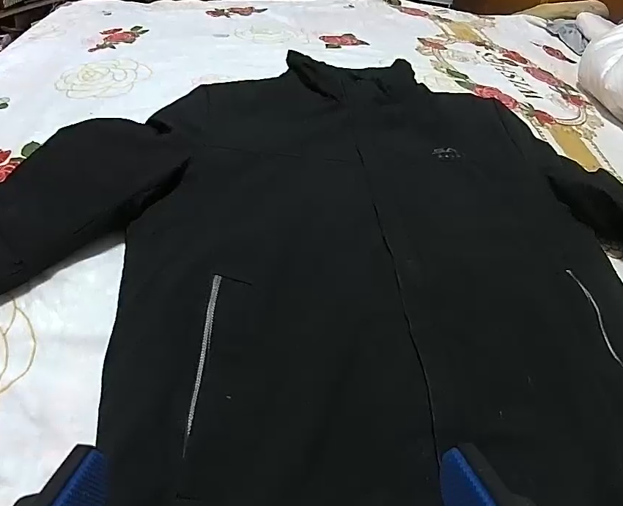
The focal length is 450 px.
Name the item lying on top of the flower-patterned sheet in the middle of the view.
A black jacket.
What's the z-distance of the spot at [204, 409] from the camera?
0.288 meters.
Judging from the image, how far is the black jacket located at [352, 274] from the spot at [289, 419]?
0.141 meters.
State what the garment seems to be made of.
It seems to be made of woven fabric.
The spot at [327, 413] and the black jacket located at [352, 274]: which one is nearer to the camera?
The spot at [327, 413].
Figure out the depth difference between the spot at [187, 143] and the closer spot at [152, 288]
0.123 meters.
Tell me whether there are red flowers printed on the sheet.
Yes, the sheet has red flowers printed on it.
